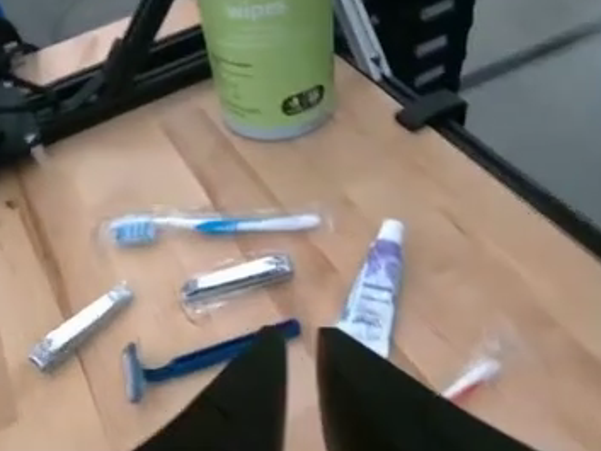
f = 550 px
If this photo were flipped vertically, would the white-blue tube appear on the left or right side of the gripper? right
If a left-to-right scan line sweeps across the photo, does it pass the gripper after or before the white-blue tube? before
